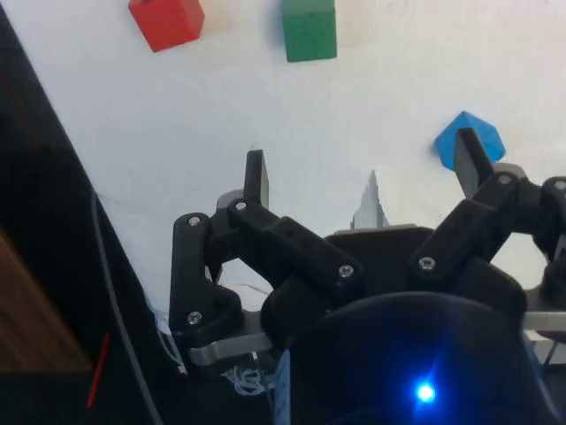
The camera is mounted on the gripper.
The real-world distance between the red block at [165, 19] and the green block at [310, 31] is approximately 0.133 m.
The distance from the spot at pixel [306, 86] to the spot at pixel [381, 140] is 0.118 m.
Seen from the camera, the spot at pixel [322, 162] lies at a depth of 0.676 m.
The green block at [310, 31] has a depth from the camera of 0.499 m.
The z-distance from the camera to the spot at pixel [368, 136] is 0.646 m.
The range from the camera to the red block at [165, 19] is 0.494 m.
As for the spot at pixel [381, 140] and the spot at pixel [10, 70], the farther away is the spot at pixel [10, 70].
The real-world distance between the spot at pixel [10, 70] and the spot at pixel [368, 136] is approximately 1.159 m.
